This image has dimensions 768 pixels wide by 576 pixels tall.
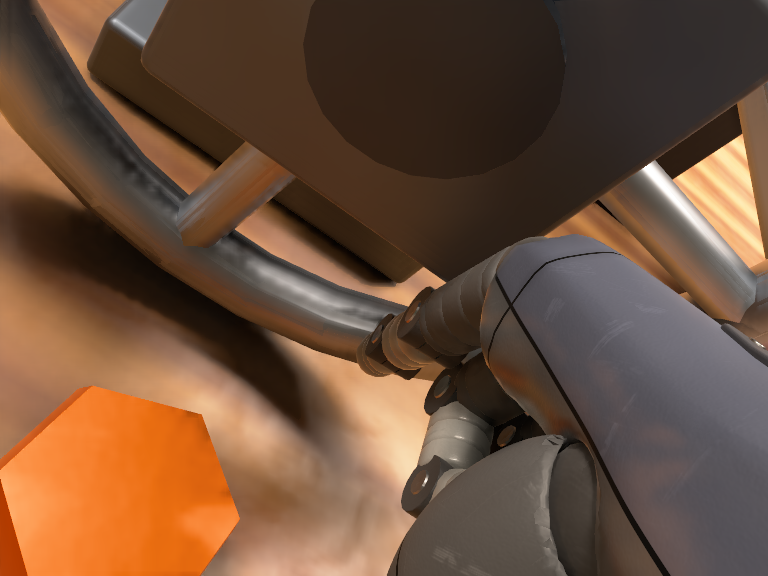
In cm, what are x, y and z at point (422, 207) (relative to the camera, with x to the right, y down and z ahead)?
(0.9, -1.9, 17.5)

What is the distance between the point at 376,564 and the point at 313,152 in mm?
159

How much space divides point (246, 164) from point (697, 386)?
5.94 inches

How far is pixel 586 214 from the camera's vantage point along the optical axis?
0.47 m

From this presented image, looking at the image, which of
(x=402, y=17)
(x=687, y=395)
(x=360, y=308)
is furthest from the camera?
(x=360, y=308)

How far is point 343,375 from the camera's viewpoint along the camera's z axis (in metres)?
0.29

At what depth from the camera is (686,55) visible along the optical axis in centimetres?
13.4

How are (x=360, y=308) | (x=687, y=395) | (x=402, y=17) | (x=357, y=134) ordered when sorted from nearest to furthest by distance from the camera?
(x=687, y=395) < (x=402, y=17) < (x=357, y=134) < (x=360, y=308)

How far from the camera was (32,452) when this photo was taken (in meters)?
0.18

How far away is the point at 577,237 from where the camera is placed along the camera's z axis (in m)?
0.14

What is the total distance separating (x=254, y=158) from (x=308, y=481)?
118mm

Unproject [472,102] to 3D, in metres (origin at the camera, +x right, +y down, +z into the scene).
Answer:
(0.018, -0.037, 0.146)

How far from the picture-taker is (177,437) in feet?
0.68

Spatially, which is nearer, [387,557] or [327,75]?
[327,75]

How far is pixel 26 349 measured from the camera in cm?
22.2

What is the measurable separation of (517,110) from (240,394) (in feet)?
0.51

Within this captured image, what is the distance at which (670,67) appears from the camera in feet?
0.45

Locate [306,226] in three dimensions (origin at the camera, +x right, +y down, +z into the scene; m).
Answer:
(-0.034, -0.027, 0.317)

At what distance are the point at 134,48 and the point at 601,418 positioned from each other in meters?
0.24

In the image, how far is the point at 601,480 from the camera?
0.09 m

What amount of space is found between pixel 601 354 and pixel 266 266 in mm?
164

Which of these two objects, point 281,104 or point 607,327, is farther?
point 281,104

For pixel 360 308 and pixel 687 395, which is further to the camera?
pixel 360 308
